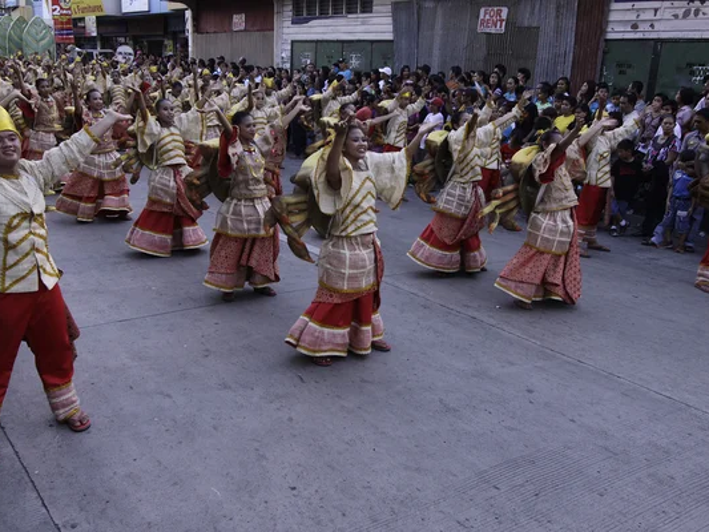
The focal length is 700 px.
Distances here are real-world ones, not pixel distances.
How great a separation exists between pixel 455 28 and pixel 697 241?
822 cm

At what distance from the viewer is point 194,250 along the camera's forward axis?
299 inches

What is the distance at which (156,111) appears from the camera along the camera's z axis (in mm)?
7123

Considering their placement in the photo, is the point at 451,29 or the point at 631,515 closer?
the point at 631,515

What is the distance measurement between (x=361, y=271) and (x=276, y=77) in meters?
13.4

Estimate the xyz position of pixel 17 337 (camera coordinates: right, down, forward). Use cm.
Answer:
(-162, 34, 336)

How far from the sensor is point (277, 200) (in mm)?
4468

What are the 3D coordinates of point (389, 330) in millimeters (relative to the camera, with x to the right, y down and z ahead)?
(265, 493, 5334)

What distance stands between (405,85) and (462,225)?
17.6 ft

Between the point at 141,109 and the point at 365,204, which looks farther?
the point at 141,109

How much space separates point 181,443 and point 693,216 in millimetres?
6960

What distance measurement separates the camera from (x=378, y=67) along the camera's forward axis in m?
17.7

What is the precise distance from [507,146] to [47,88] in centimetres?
667

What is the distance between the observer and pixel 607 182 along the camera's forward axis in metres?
8.43

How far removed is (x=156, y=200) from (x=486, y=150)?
3993mm

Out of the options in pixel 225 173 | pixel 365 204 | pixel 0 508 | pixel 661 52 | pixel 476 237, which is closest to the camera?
pixel 0 508

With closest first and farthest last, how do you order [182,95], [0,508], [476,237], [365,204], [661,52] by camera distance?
[0,508], [365,204], [476,237], [661,52], [182,95]

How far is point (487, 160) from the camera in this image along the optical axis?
894 cm

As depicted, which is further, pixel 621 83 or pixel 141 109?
pixel 621 83

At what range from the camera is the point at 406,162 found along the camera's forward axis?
4.82m

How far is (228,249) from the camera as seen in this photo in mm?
5894

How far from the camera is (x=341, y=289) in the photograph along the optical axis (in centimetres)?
450

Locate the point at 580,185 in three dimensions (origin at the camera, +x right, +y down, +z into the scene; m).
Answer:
(3.07, -1.09, 9.46)
